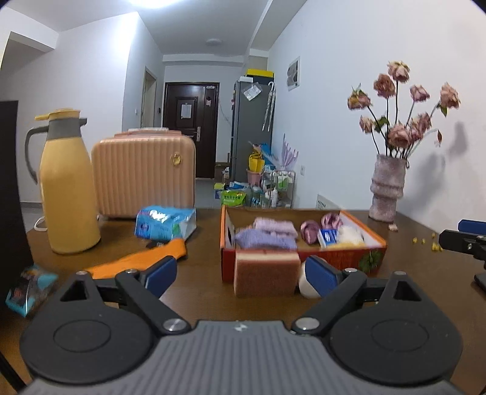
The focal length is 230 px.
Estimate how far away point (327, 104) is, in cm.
152.1
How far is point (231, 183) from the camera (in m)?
3.151
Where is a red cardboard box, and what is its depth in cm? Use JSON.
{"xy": [361, 258], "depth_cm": 37.3}
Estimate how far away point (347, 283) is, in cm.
8.5
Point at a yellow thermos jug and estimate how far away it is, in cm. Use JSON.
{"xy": [66, 172], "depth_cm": 35.7}
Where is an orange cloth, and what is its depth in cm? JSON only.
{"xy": [140, 261], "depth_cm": 40.3}
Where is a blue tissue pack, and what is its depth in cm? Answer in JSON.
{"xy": [161, 224], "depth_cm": 49.0}
